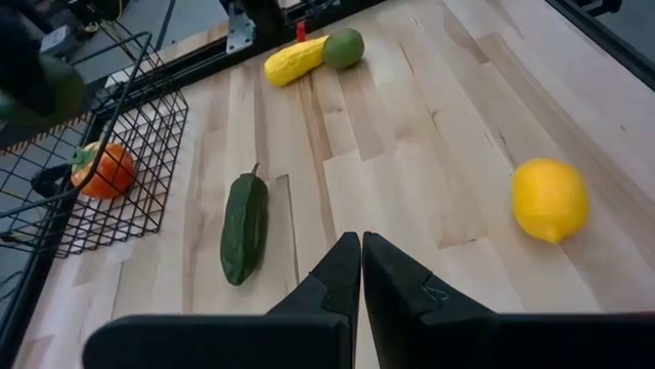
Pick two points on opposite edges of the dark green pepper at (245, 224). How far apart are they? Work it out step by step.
Physical size ≈ 4.3 cm
Edge pixels: (224, 221), (266, 227)
Size in the image = √((266 − 224)² + (227 − 221)²) = 42 px
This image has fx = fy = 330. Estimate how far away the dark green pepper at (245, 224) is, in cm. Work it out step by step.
Distance from the camera = focal length × physical size / size in the image = 330 × 4.3 / 42 = 33.8 cm
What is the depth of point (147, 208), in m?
0.447
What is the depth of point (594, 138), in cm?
29.4
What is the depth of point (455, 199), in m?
0.309
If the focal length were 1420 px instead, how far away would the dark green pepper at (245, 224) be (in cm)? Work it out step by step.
Distance from the camera = focal length × physical size / size in the image = 1420 × 4.3 / 42 = 145.4 cm
